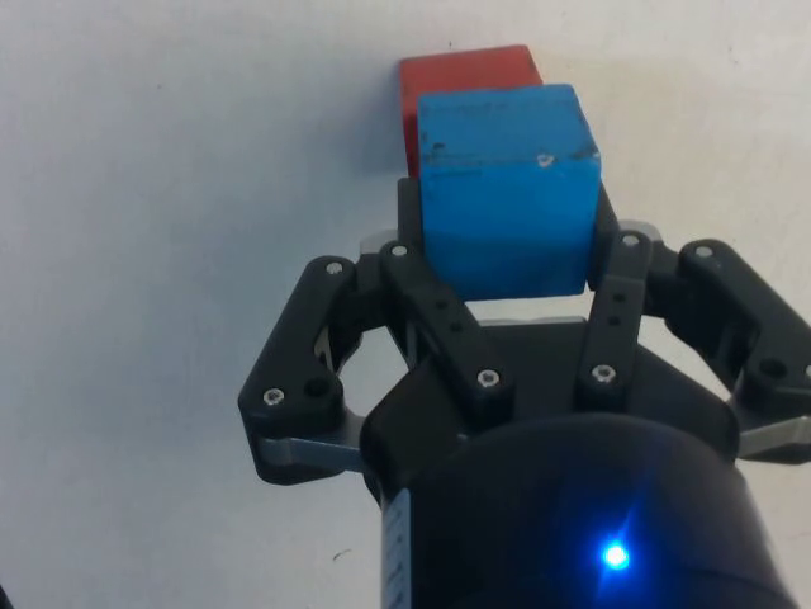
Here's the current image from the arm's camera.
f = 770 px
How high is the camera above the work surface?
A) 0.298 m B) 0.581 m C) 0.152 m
A

